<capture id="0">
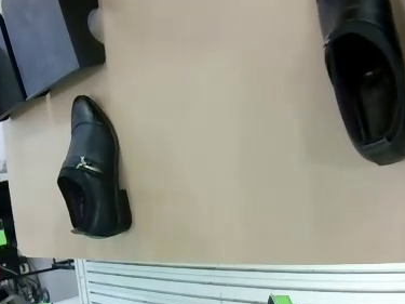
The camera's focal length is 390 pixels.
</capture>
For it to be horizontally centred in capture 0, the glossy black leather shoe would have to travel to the right.
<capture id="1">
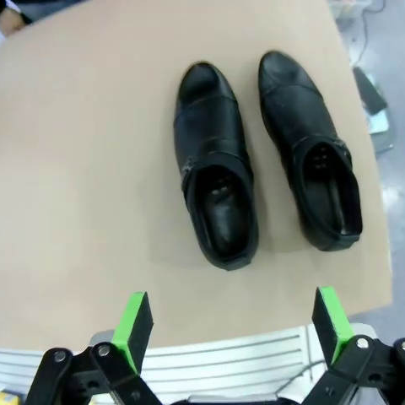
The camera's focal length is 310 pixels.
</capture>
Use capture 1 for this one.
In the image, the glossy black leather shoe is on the right.
